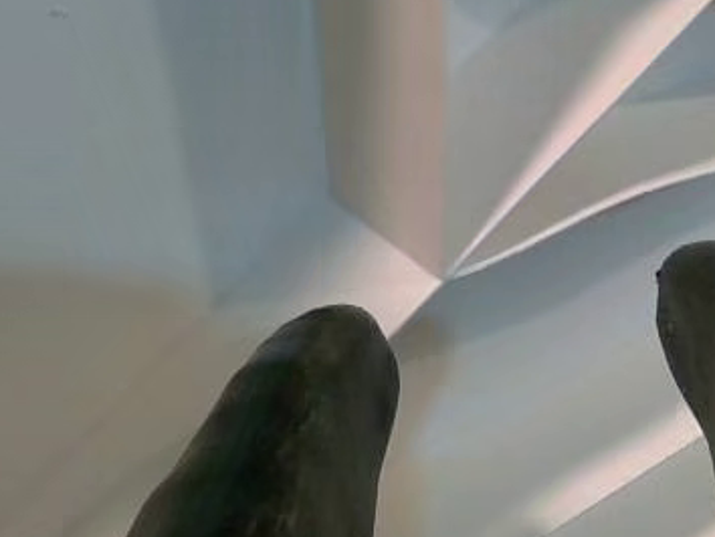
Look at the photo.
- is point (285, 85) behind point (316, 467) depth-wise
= yes
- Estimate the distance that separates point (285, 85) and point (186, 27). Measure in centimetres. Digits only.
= 1.7
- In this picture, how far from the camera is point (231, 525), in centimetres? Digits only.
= 6.4
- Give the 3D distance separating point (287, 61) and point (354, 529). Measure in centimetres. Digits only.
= 6.3
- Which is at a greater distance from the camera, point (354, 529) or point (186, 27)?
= point (186, 27)
